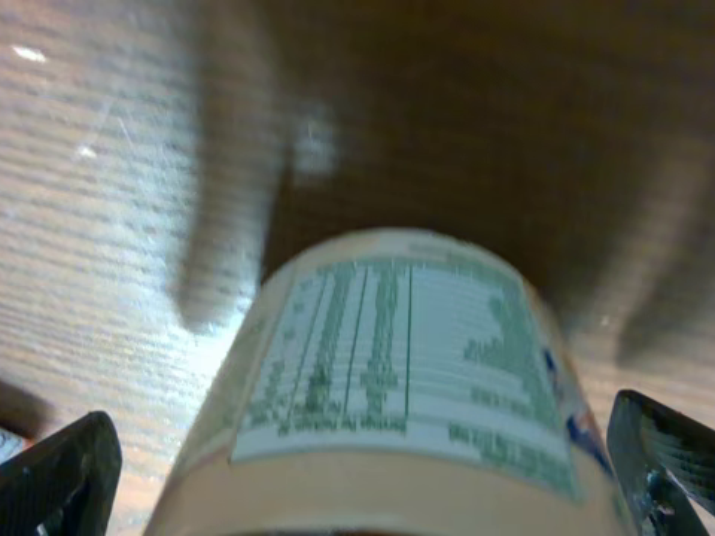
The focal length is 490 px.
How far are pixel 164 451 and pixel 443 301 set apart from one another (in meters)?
0.113

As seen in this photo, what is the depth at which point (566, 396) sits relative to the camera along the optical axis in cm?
6.5

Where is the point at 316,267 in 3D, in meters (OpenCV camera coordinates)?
(-0.007, 0.000, 0.083)

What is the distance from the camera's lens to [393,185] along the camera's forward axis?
88 millimetres

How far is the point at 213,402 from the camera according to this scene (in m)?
0.070

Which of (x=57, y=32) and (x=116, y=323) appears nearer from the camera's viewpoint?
(x=57, y=32)

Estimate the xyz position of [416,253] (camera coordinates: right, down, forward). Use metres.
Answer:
(0.010, -0.002, 0.079)

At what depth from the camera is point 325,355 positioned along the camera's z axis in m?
0.063

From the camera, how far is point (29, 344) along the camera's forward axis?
0.404 feet

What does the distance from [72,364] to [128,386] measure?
1.6cm

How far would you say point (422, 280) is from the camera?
0.073m

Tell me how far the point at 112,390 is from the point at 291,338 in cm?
8.7

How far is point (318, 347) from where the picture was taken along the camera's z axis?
65mm

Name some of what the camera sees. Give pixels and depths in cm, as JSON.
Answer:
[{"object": "tub", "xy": [393, 372], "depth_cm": 5.9}]

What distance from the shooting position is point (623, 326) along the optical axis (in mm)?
100

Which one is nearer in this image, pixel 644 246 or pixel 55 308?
pixel 644 246

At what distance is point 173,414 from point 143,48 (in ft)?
0.311

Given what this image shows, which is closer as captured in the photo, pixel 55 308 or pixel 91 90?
pixel 91 90
